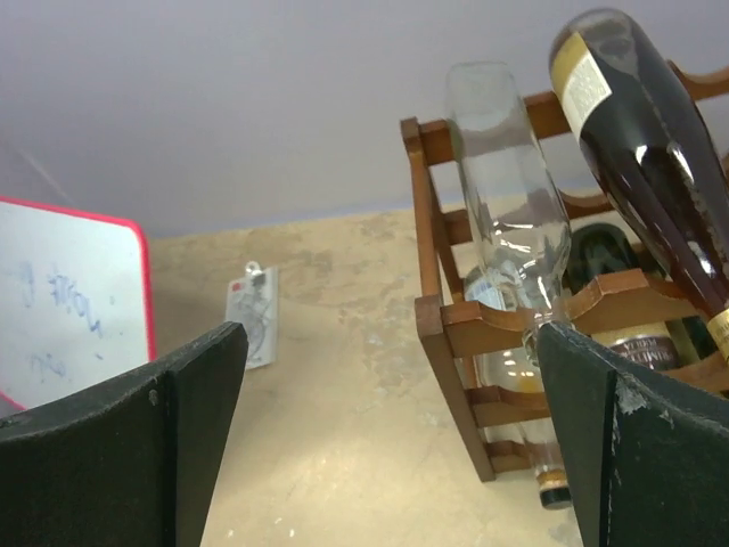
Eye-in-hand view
- distance from the reddish-brown wine rack seen at 473,325 to the point at 509,158 in inches?
- The distance separating the reddish-brown wine rack seen at 473,325 and the point at 509,158 is roughly 4.9 inches.
- distance from the point at 653,424 to the point at 612,430 in inches?
- The point at 653,424 and the point at 612,430 are 0.6 inches apart.
- Work out how far the point at 220,160 is from the point at 557,414. (Unit: inches)
- The direct distance between the point at 220,160 and the point at 557,414 works out to 28.8 inches.
- What's the depth to the reddish-brown wine rack seen at 473,325 in inches?
- By my estimate, the reddish-brown wine rack seen at 473,325 is 11.4 inches from the camera.
- What's the range from the camera to the point at 612,430 in inches?
- In camera coordinates, the point at 612,430 has a depth of 3.8 inches.
- Of the point at 324,23 and the point at 557,414, which has the smaller depth?
- Of the two, the point at 324,23 and the point at 557,414, the one nearest the camera is the point at 557,414.
- Work out which of the point at 220,160 and the point at 509,158 is closer to the camera.
- In this photo, of the point at 220,160 and the point at 509,158, the one closer to the camera is the point at 509,158.
